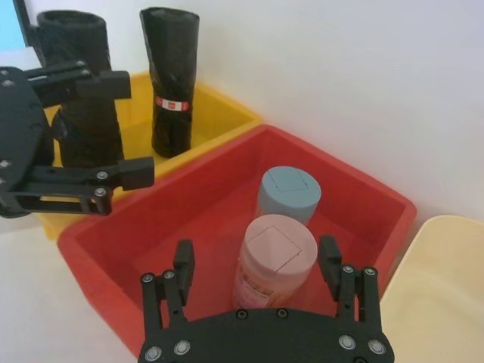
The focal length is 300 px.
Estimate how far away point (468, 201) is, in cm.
25.7
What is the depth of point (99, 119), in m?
0.260
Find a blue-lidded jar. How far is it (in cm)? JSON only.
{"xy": [289, 189], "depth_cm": 23.5}
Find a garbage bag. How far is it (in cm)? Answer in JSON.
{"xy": [171, 76], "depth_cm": 29.5}
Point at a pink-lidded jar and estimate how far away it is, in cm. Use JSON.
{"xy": [275, 246], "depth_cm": 19.1}
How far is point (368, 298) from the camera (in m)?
0.132
